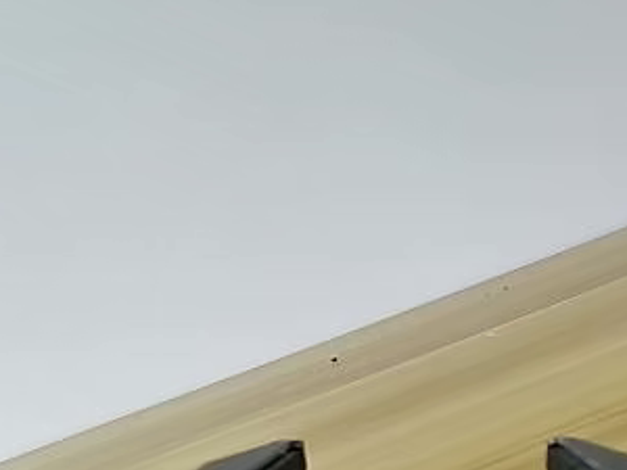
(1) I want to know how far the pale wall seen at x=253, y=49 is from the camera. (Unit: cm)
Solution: About 52.6 cm
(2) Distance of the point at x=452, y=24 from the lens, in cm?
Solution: About 52.8 cm
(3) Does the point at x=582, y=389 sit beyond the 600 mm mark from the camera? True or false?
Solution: False
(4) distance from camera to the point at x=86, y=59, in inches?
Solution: About 21.0 in
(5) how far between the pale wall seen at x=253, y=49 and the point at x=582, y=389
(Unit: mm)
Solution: About 348 mm
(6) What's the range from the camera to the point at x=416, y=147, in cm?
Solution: About 54.1 cm
